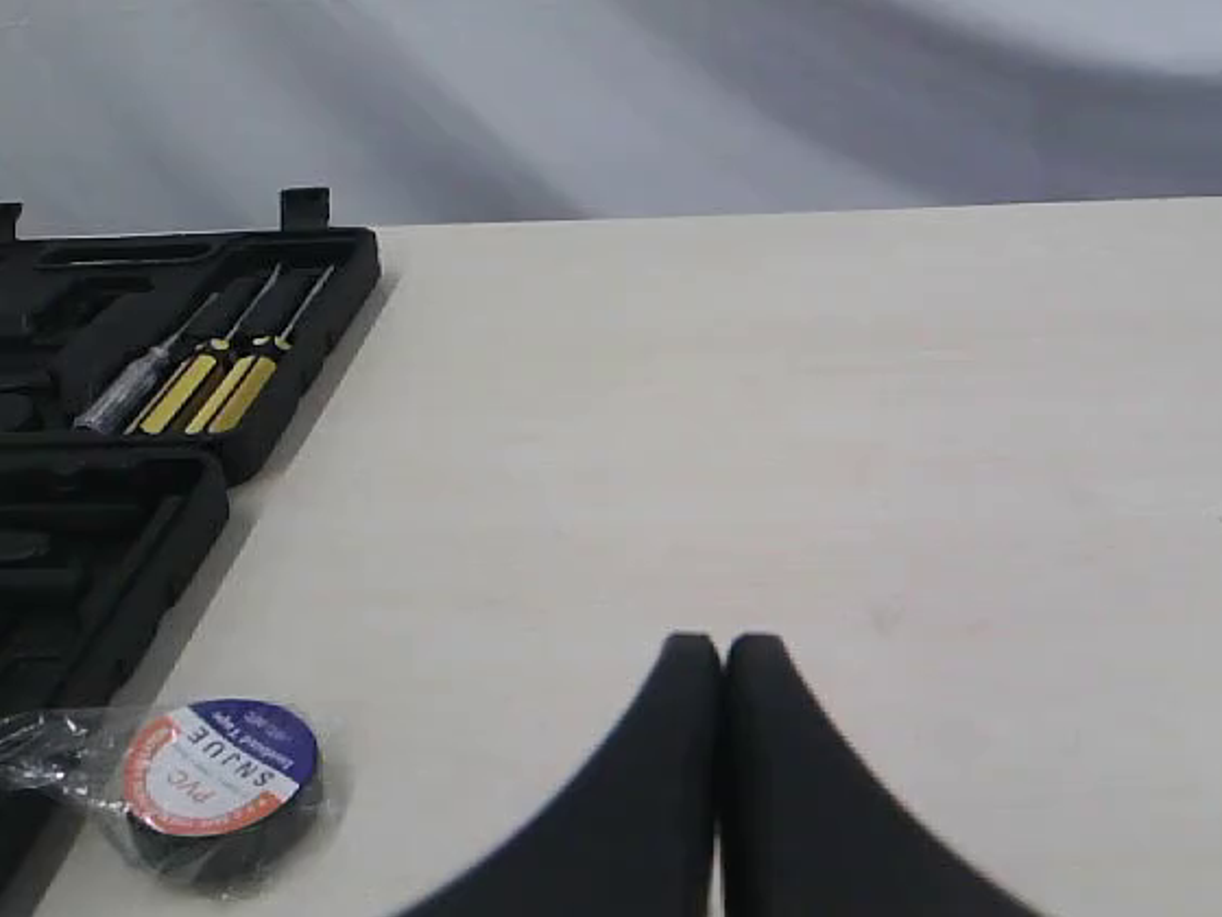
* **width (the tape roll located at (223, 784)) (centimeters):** 5.5
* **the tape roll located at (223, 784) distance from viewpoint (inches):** 12.5
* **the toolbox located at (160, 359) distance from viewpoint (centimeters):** 49.9
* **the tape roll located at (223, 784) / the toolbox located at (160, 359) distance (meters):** 0.254
